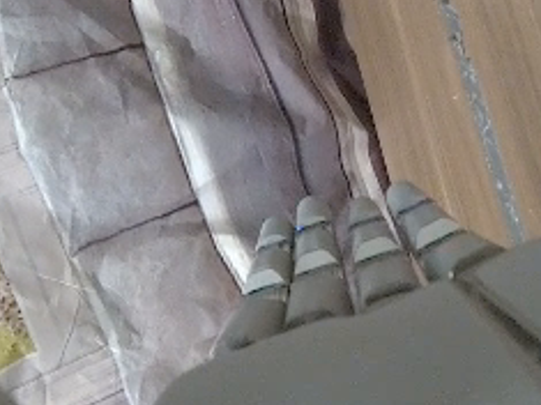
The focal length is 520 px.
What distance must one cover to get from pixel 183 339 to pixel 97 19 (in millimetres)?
333

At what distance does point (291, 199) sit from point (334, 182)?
0.05 metres

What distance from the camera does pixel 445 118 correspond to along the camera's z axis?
0.34 metres

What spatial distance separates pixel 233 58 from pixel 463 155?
0.31 metres

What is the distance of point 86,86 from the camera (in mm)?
530

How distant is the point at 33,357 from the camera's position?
0.52 m

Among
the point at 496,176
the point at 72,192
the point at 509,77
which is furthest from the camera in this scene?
the point at 72,192

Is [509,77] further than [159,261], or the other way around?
[159,261]

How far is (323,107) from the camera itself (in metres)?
0.56

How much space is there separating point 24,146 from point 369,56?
1.154 ft

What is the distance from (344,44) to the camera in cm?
57.9

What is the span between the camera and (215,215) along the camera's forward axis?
560 mm

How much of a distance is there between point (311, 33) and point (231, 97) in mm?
112

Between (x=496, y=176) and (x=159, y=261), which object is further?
(x=159, y=261)

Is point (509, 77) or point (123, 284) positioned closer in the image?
point (509, 77)

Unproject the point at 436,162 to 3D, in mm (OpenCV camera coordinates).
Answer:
(120, -27, 376)

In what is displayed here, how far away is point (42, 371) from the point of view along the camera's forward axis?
0.53m

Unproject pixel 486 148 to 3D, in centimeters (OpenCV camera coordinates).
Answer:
(11.9, -2.8, 28.6)

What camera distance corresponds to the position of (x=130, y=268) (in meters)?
0.55

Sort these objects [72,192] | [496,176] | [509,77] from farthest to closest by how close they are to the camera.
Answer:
[72,192], [496,176], [509,77]

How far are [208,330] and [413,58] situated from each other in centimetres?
32.2

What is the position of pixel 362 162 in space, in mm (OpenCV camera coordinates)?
(102, -41, 575)

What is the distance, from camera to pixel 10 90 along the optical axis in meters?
0.52
